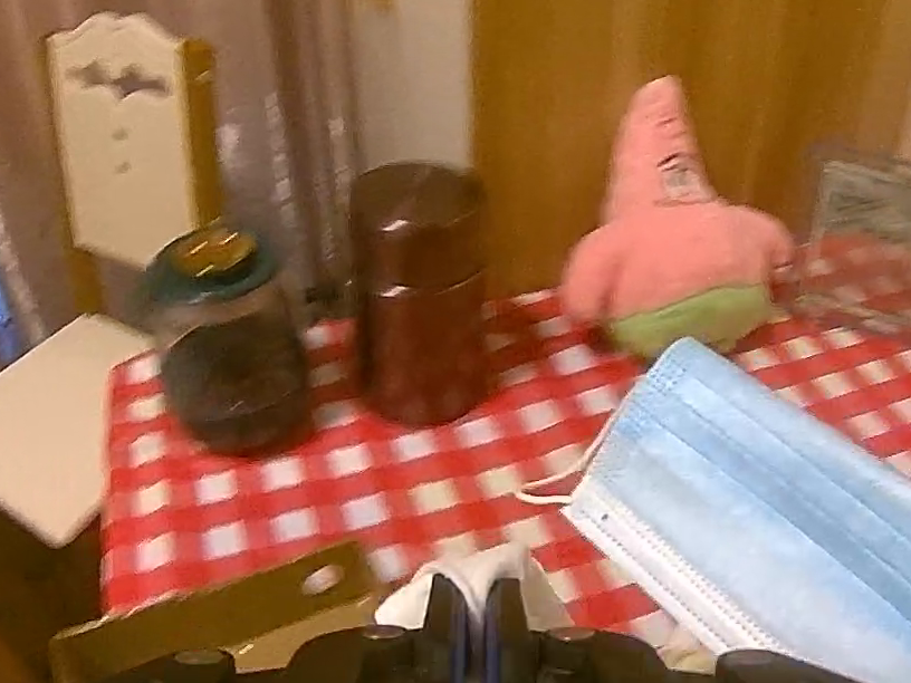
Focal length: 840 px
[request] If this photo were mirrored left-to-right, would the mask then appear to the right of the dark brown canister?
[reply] No
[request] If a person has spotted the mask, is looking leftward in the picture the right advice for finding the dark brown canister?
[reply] Yes
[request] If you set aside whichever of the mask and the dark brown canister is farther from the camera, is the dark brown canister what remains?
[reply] No
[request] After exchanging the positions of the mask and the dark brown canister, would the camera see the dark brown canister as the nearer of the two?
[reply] Yes
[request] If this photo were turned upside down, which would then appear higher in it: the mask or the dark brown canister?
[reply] The mask
